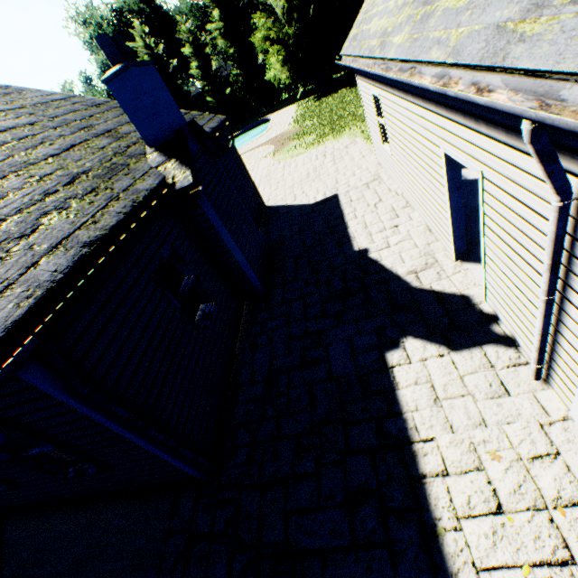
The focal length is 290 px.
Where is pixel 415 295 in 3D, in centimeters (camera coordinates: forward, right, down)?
(539, 237, 13)

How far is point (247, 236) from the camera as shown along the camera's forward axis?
7559 mm

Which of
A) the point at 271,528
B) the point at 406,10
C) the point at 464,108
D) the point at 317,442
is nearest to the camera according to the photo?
the point at 464,108

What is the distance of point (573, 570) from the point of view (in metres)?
2.50

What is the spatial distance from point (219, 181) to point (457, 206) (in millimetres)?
5108

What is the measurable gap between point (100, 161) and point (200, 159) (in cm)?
190

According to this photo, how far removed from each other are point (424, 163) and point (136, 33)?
45701mm

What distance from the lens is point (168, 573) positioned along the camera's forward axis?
12.4 ft

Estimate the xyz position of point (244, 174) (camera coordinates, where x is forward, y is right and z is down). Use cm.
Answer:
(1111, -172, -439)

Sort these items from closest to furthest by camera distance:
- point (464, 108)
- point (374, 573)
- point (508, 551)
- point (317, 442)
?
point (508, 551)
point (374, 573)
point (464, 108)
point (317, 442)

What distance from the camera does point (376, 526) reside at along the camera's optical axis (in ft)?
10.6

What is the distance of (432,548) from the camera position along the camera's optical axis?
294 cm

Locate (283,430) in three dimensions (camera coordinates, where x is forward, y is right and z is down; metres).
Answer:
(4.55, -0.09, 2.23)

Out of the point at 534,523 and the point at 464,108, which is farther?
the point at 464,108

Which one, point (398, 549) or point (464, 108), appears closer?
point (398, 549)

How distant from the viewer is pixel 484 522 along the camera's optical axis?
2922mm

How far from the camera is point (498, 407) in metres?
3.58

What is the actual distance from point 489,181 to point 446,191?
4.96 ft

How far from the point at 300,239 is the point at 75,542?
7933 mm

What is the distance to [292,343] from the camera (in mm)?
5828

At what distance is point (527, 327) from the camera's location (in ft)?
11.7

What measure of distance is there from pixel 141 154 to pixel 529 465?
25.7ft

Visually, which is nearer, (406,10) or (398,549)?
(398,549)
